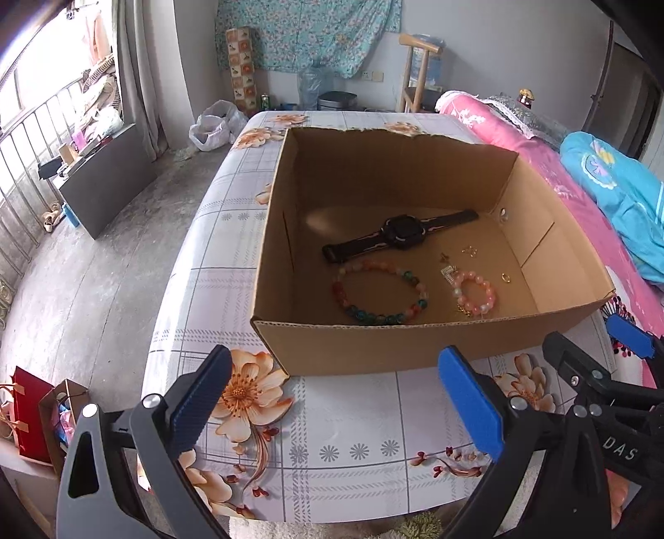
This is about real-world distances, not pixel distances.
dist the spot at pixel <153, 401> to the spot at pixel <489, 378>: 12 centimeters
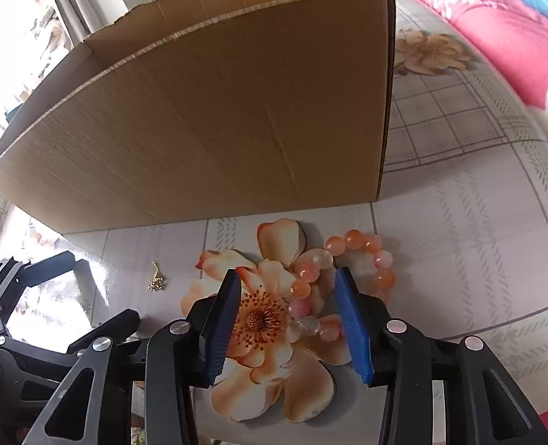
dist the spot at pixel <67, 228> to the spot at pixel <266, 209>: 19 centimeters
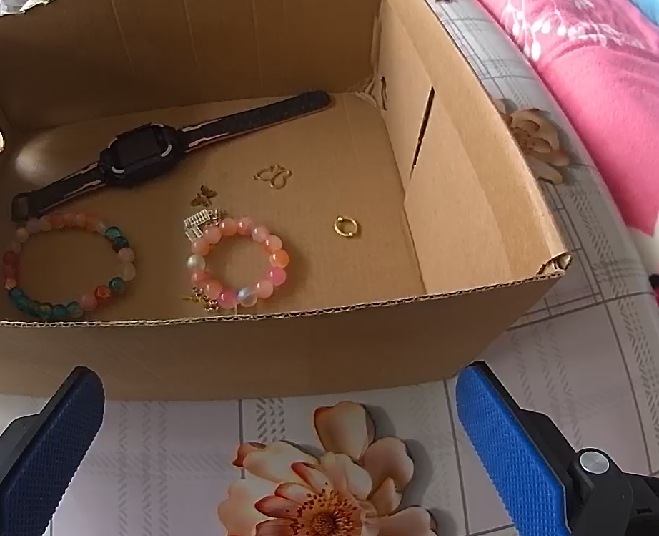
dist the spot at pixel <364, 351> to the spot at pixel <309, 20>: 21 centimeters
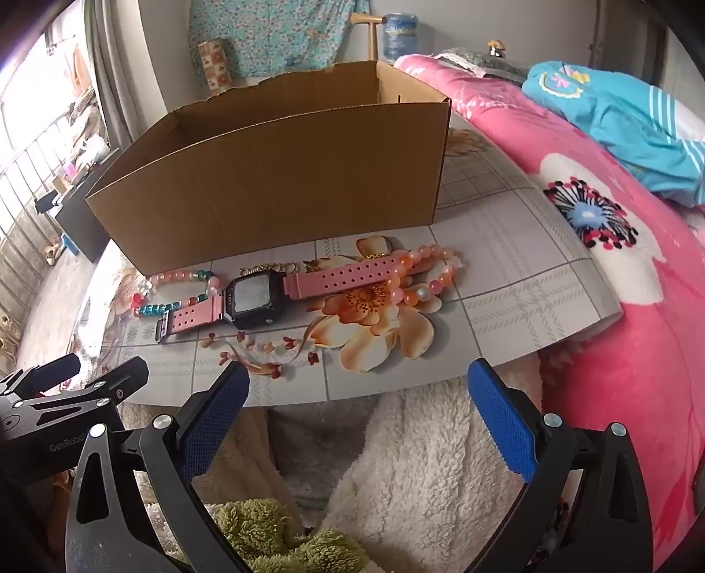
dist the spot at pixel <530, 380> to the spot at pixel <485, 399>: 11 centimeters
